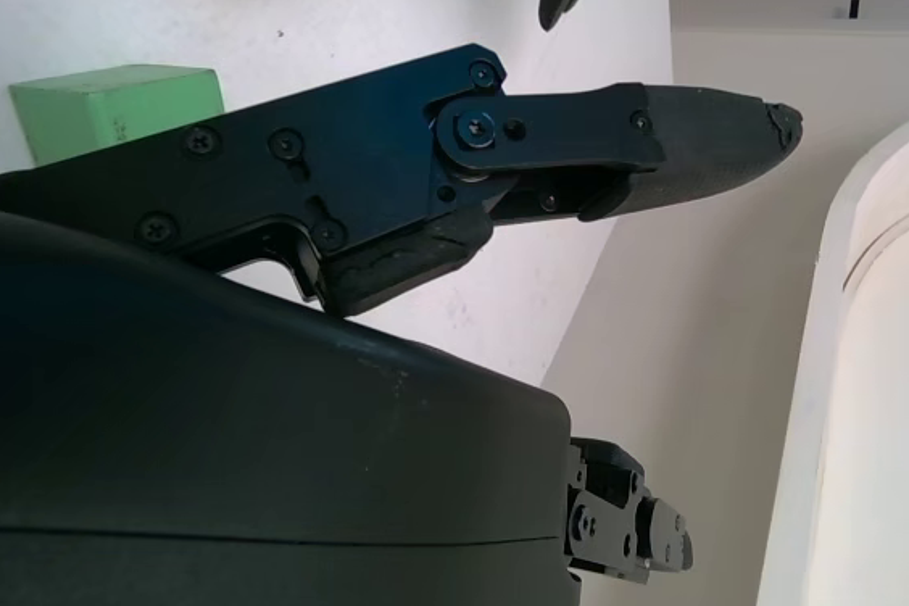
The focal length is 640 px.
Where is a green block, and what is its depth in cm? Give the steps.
Pixel: (113, 112)
Endpoints: (21, 126), (215, 73)
Apparent span = √((215 − 21)² + (126 − 73)²) = 201 px
True span ≈ 6.7 cm
Distance = focal length × true span ÷ apparent span = 640 × 6.7 ÷ 201 = 21.3 cm
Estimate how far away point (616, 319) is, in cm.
112.4
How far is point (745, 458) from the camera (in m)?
0.89
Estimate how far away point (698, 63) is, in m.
1.78
